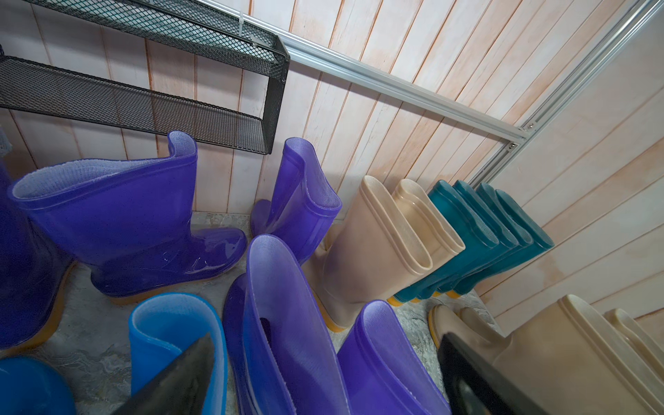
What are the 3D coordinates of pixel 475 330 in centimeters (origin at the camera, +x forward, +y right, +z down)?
(55.1, 35.6, 26.3)

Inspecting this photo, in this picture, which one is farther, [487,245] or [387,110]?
[387,110]

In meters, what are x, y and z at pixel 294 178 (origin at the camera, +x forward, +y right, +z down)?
(0.368, -0.050, -0.050)

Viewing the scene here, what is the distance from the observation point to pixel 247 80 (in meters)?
0.420

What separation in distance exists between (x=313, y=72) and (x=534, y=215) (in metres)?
0.698

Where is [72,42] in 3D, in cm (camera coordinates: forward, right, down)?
(32.8, -35.9, -22.6)

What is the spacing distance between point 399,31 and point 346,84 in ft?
0.412

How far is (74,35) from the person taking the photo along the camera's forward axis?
0.324m

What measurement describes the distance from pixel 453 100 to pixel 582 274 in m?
0.510

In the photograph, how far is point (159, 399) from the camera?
0.213ft

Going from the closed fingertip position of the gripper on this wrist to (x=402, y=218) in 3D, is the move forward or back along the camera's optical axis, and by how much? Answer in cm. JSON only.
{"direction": "forward", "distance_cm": 23.9}

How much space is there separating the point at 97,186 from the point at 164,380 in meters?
0.225

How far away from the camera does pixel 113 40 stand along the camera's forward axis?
1.112 ft

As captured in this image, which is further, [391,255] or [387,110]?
[387,110]

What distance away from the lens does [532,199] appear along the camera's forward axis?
0.657 metres

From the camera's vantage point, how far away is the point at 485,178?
0.745 meters

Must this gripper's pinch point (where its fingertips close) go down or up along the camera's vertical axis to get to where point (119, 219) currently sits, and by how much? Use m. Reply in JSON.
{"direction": "up", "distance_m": 0.044}

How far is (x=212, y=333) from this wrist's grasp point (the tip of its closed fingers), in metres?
0.115

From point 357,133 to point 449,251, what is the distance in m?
0.325

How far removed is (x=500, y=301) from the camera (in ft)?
2.352

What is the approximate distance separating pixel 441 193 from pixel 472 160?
1.160 ft

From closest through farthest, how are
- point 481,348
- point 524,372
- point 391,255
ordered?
1. point 391,255
2. point 524,372
3. point 481,348

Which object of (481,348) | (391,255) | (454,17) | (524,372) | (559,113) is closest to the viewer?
(391,255)

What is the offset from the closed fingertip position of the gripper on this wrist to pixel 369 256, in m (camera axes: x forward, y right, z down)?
(0.253, 0.065, 0.012)

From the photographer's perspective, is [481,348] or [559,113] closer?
[481,348]

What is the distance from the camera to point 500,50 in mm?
499

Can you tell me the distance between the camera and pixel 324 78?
45.4cm
